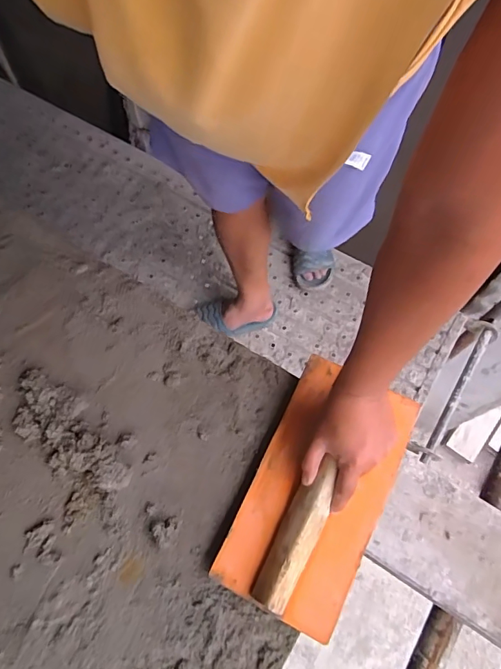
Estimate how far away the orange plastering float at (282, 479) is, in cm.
57.2
